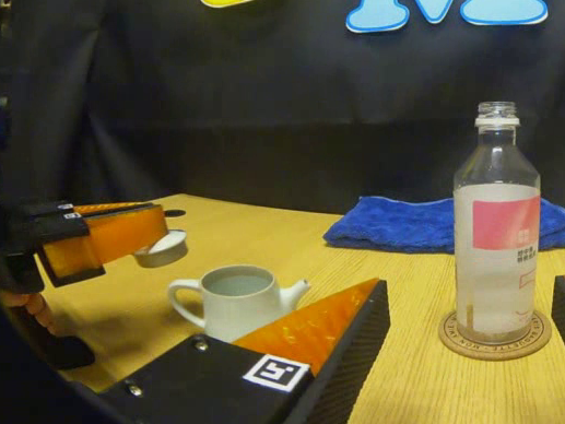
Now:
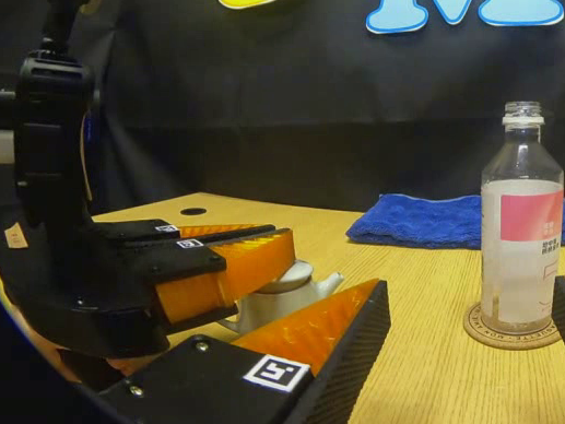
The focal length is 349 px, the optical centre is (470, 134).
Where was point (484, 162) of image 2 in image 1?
[457, 165]
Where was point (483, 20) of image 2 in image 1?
[465, 19]
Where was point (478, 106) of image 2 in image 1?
[459, 107]
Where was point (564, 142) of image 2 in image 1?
[547, 144]
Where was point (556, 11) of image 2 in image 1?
[540, 10]
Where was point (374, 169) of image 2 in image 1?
[353, 171]
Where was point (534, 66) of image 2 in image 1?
[517, 66]
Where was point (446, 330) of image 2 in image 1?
[421, 339]
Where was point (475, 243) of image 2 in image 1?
[452, 248]
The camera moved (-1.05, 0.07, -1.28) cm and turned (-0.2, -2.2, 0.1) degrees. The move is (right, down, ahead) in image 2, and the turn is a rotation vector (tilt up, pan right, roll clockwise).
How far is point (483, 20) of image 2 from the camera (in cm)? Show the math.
Same point in image 1: (465, 19)
Lens distortion: too large to triangulate
Depth by eye ~ 59.6 cm
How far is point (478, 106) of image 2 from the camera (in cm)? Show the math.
Same point in image 1: (459, 107)
Lens distortion: small
With the camera's turn undone = (459, 107) rotated by (0.2, 2.2, -0.1) degrees = (472, 106)
Disparity in x = 472 - 478 = -6 px, too small to triangulate
Depth by eye ~ 60.6 cm
